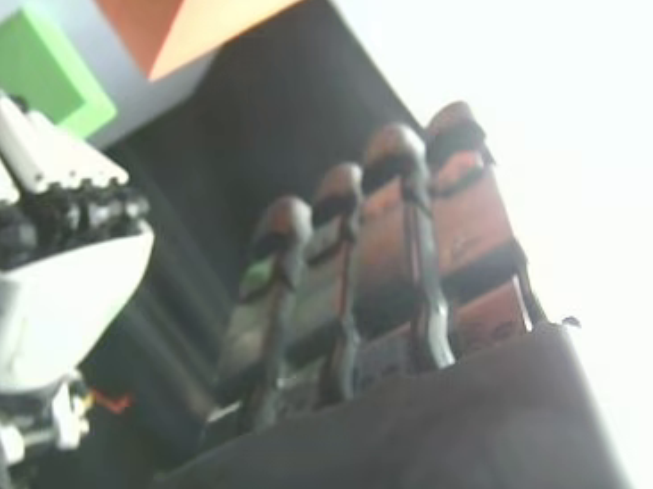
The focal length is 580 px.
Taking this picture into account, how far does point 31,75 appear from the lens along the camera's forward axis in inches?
13.17

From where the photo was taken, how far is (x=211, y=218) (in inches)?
29.88

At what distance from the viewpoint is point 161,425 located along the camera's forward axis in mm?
745

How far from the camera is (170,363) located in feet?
2.457

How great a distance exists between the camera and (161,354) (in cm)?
74.7

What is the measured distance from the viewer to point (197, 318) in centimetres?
75.7
